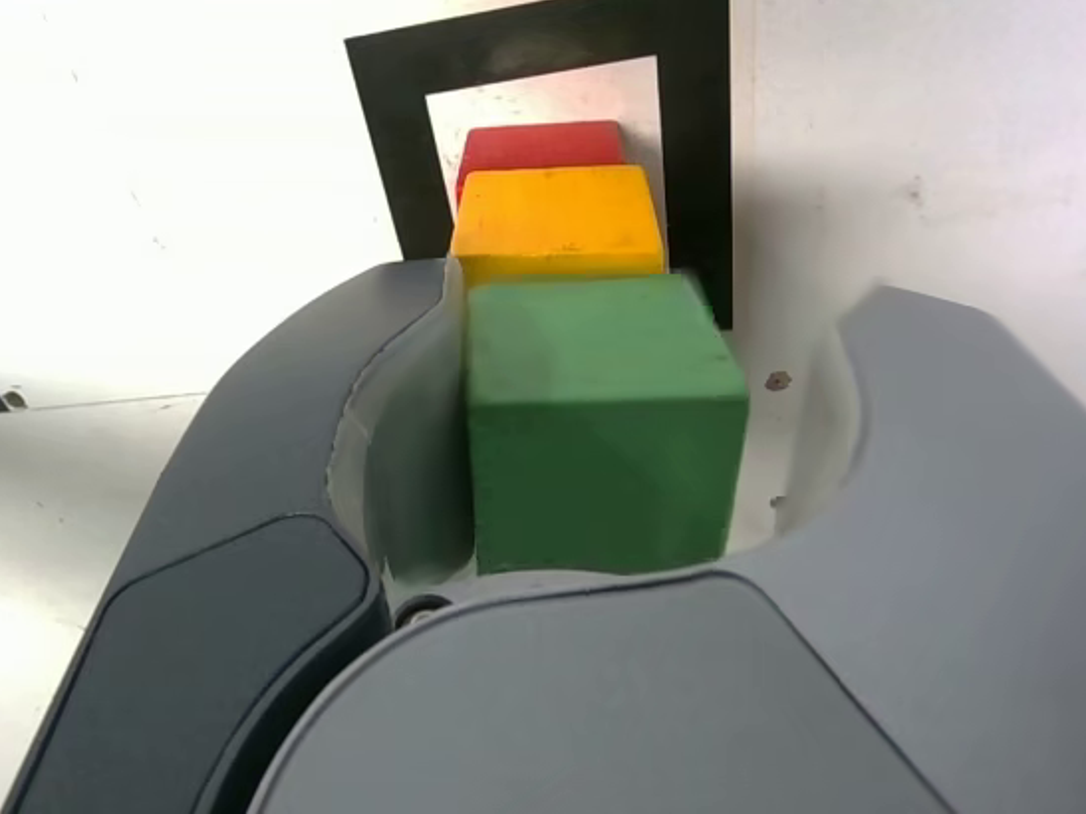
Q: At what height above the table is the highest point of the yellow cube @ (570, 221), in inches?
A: 3.2
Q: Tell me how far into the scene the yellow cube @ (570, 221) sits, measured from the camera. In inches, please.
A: 6.0
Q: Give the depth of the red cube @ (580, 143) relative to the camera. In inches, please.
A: 7.8
